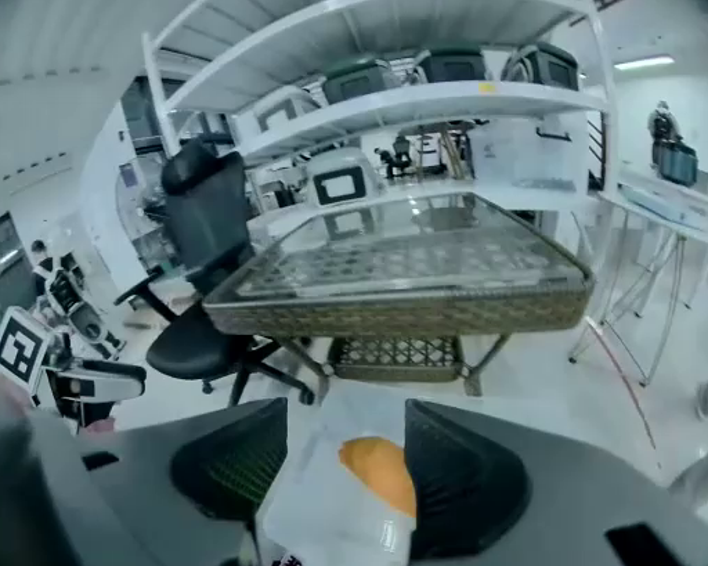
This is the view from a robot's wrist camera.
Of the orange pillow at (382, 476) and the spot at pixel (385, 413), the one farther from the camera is the spot at pixel (385, 413).
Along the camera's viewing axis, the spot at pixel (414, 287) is ten inches out.
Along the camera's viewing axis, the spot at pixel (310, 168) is thirty-five inches out.
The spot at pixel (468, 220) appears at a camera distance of seventeen inches.
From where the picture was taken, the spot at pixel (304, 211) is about forty-one inches away.
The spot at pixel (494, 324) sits nine inches from the camera.
